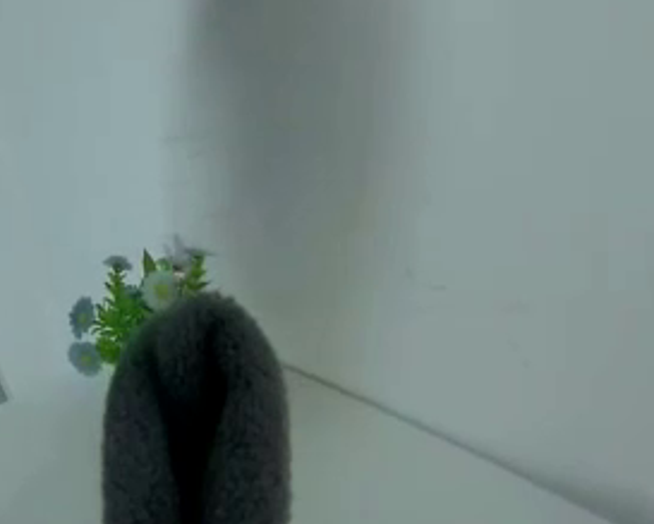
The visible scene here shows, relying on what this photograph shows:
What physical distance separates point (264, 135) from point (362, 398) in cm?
31.1

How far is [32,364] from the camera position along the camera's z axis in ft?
3.210

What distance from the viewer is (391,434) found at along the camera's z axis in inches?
13.80

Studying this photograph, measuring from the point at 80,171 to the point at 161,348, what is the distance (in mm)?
810

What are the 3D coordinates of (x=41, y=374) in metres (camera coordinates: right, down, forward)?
(-0.996, 0.365, 0.968)

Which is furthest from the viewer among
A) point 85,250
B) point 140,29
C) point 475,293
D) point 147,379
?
point 85,250

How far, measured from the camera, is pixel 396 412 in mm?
384

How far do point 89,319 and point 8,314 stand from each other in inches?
46.04

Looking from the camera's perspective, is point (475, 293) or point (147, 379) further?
point (475, 293)

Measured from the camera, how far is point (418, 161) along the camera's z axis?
0.327 metres

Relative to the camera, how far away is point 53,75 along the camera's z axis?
0.629 metres

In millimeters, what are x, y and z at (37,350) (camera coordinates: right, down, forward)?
(-989, 268, 956)

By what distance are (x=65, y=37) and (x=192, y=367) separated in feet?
2.713

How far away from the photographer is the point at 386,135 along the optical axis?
1.102ft

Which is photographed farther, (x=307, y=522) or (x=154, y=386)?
(x=307, y=522)

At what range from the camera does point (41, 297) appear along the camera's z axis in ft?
2.931

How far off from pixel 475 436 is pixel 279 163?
33.8 centimetres

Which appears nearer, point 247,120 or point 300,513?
point 300,513

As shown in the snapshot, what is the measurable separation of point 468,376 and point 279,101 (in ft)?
1.058

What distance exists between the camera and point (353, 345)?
0.401m

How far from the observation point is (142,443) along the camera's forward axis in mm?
54

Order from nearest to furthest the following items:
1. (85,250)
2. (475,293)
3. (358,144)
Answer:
(475,293) → (358,144) → (85,250)

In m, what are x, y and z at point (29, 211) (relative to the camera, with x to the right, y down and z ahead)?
(-0.860, -0.209, 0.868)
